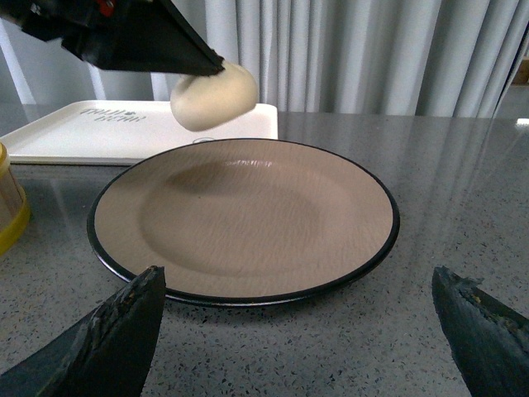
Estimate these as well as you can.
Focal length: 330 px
Which direction, left or right, do you sweep the bun at x=216, y=97 to get it closer to the gripper, as the camera sees it? right
To close the horizontal gap between the bun at x=216, y=97 and the gripper by moving only the gripper, should it be shifted left or right? left
